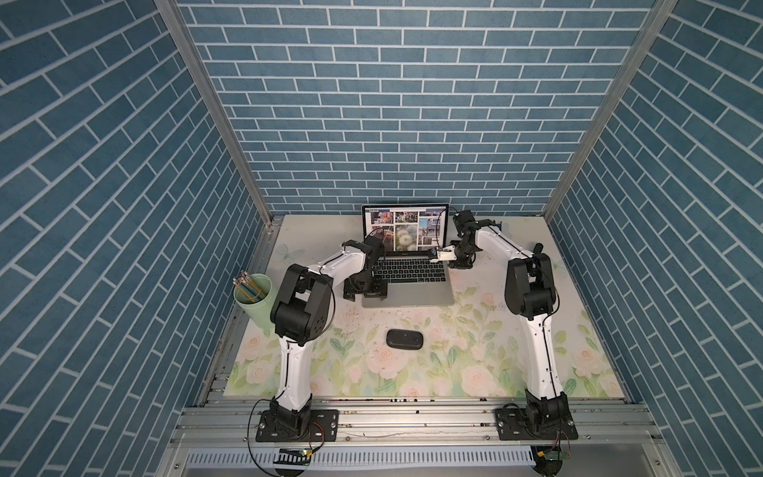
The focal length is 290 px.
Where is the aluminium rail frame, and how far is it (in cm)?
(449, 423), 77.0 cm
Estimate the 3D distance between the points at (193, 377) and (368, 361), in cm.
48.9
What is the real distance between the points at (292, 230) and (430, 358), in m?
0.743
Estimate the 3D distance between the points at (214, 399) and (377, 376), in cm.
45.9
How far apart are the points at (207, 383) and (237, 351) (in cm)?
12.5
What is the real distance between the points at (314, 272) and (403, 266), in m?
0.517
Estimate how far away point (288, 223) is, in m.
1.233
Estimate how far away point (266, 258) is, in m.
1.119
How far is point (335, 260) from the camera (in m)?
0.647
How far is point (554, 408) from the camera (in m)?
0.656
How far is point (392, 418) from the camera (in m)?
0.768
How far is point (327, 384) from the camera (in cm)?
82.2
